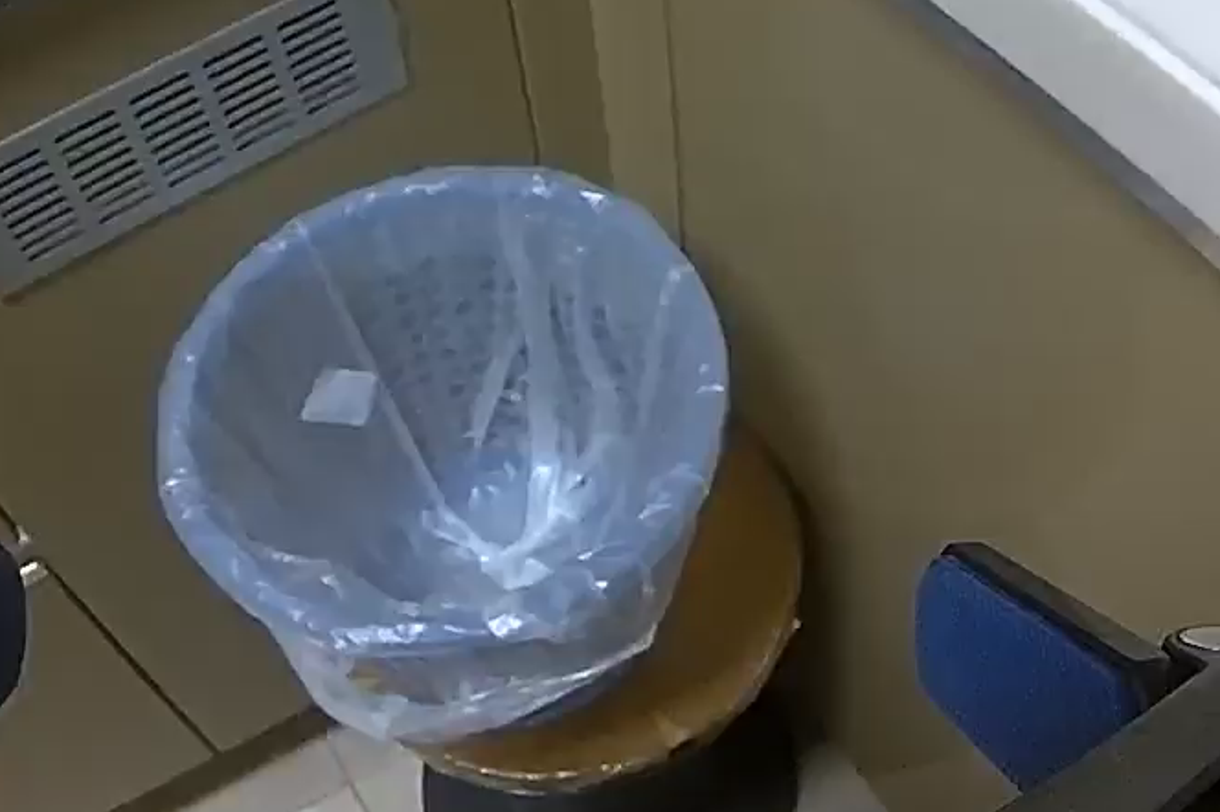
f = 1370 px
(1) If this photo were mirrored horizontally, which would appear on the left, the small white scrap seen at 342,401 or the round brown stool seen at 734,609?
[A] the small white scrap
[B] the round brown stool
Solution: [B] the round brown stool
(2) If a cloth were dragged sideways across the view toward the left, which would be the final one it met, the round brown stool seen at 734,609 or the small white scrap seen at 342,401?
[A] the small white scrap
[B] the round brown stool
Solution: [A] the small white scrap
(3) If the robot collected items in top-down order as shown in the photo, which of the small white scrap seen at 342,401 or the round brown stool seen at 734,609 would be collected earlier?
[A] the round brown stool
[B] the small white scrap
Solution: [B] the small white scrap
